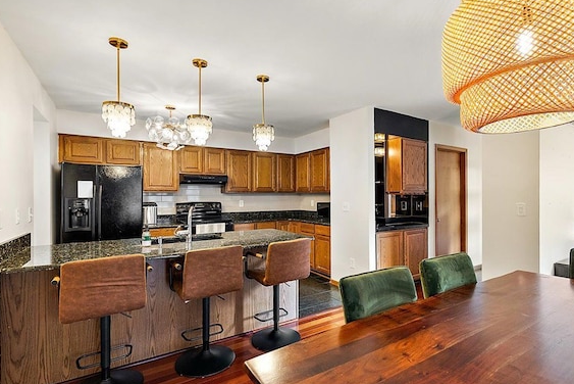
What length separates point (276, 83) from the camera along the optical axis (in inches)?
118

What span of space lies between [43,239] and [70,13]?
8.37 ft

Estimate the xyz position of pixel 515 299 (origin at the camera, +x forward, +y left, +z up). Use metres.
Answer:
(1.51, -1.18, -0.56)

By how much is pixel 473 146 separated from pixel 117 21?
5.21 meters

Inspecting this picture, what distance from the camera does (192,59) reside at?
8.16 feet

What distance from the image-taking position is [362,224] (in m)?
3.80

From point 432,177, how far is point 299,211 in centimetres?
251

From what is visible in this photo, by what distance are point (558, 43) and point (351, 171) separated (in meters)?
3.14

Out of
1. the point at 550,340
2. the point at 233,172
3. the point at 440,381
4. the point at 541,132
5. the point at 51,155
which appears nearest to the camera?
the point at 440,381

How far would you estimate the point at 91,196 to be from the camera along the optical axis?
352 cm

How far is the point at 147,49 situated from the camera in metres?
2.32

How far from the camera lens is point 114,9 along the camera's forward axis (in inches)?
72.3

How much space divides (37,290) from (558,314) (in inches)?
115

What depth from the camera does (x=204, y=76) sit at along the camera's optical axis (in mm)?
2826

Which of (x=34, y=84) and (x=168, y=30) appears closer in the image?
(x=168, y=30)

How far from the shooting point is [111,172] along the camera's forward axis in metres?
3.67

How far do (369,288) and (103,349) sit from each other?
5.69 ft

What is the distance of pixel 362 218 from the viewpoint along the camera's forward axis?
381cm

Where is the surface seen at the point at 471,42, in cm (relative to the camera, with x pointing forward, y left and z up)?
(101, -63, 51)

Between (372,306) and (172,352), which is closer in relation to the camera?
(372,306)

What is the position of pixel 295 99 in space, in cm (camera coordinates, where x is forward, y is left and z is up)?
(350, -10, 107)

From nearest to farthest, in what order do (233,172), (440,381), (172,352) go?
(440,381) < (172,352) < (233,172)

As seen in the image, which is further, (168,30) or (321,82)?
(321,82)
